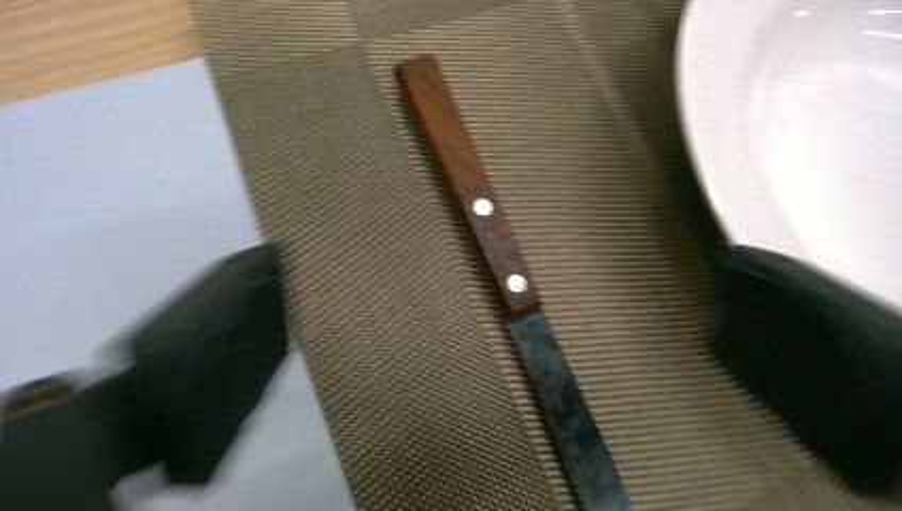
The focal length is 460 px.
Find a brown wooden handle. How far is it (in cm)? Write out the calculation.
Pixel: (452, 147)
Endpoints: (413, 60), (525, 313)
Apparent size = √((525 - 413)² + (313 - 60)²) = 277 px
Real size ≈ 9.9 cm
Distance = focal length × real size / apparent size = 460 × 9.9 / 277 = 16.4 cm
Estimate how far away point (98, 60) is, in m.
0.165
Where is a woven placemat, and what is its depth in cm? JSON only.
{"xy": [558, 69], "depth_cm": 18.7}
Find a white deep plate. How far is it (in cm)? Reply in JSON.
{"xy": [790, 62], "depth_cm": 18.4}
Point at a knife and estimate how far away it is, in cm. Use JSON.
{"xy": [583, 454], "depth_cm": 14.5}
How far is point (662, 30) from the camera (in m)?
0.200
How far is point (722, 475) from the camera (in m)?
0.151
